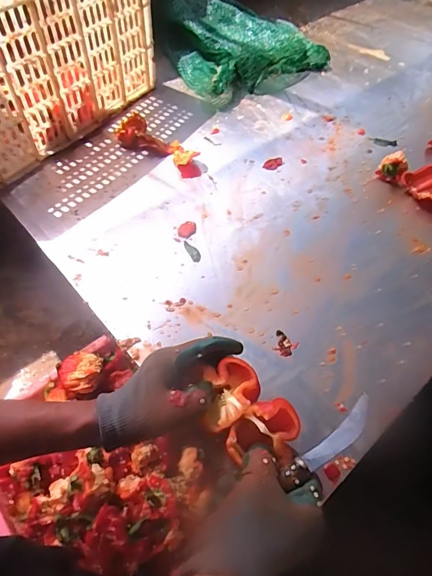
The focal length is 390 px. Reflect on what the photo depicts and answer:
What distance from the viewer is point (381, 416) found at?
1.567ft

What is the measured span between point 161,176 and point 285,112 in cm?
34.4

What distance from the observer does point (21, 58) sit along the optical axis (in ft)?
2.073

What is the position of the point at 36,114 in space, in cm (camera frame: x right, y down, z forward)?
(-32.8, -31.7, 70.5)

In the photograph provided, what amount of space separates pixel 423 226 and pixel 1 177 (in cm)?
75.2

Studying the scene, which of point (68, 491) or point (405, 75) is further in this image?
point (405, 75)

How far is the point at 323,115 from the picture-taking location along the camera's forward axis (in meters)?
0.870

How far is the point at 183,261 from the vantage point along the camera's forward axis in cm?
62.1

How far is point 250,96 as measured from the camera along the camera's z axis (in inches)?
36.19

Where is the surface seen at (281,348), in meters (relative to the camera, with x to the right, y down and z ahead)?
(0.089, 0.083, 0.533)

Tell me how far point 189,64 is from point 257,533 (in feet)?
3.205

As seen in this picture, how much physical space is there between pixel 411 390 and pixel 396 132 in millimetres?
584

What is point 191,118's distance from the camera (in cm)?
86.3

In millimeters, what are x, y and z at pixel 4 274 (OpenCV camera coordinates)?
(-584, -37, 1056)

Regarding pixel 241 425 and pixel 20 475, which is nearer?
pixel 241 425

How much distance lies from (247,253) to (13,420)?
406 mm

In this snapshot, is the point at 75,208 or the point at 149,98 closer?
the point at 75,208

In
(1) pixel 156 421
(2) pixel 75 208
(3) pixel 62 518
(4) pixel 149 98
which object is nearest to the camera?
(1) pixel 156 421

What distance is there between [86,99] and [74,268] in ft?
1.277

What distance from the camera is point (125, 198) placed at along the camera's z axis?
2.320 feet

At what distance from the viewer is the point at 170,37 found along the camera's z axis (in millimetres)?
988

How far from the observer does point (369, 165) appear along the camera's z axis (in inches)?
30.17

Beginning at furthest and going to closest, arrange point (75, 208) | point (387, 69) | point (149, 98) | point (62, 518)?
point (387, 69), point (149, 98), point (75, 208), point (62, 518)
